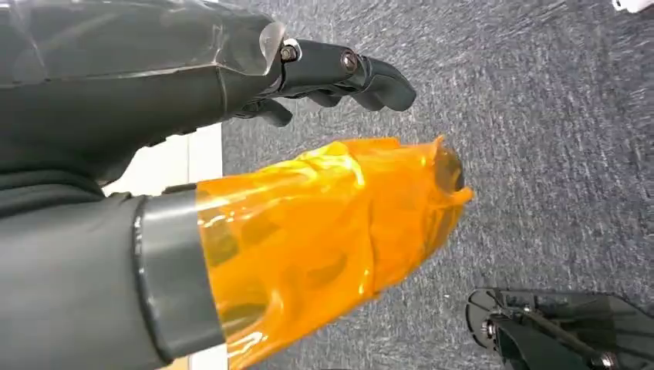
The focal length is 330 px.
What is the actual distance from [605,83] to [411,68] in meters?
0.32

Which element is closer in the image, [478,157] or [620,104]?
[620,104]

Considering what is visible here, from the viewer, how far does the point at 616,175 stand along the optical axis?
1.425ft

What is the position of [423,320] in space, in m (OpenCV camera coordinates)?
(0.168, 0.250, 0.614)

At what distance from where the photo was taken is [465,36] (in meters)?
0.59

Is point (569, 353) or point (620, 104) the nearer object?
point (569, 353)

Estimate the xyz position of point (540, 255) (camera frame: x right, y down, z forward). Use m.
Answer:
(0.310, 0.103, 0.490)

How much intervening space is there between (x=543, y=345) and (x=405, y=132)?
438mm

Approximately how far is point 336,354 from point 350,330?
3.04 inches

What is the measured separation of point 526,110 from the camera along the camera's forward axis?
1.684ft

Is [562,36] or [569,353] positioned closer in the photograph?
[569,353]

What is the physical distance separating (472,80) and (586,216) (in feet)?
0.91

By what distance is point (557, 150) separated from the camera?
0.48m

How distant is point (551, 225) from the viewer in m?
0.48

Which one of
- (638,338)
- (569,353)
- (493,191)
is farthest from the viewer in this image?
(493,191)

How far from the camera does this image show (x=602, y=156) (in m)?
0.45

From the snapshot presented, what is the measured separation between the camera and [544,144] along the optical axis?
49.3cm

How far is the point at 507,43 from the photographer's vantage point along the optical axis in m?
0.54

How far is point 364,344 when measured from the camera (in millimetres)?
701

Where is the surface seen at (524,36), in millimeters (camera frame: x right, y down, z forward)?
(304, -238, 518)

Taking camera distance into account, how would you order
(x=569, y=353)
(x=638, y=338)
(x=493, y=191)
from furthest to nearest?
(x=493, y=191), (x=638, y=338), (x=569, y=353)

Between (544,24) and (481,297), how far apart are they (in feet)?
1.44

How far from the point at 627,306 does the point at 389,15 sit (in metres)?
0.64
